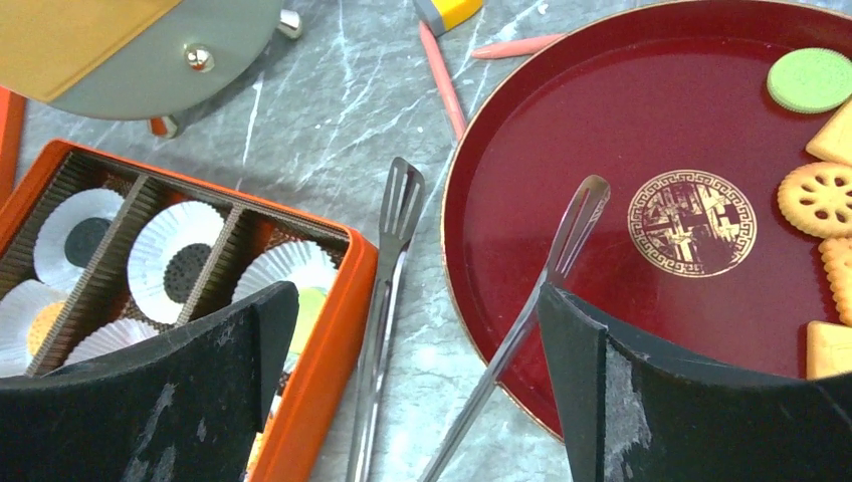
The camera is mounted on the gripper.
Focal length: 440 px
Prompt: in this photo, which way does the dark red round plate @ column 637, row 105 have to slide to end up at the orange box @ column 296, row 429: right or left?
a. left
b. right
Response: a.

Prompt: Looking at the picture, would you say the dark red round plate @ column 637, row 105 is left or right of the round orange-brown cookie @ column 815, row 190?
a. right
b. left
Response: b.

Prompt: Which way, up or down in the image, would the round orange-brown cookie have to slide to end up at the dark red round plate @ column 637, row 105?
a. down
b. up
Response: b.

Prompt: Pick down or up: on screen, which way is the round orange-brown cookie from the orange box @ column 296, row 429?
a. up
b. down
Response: a.

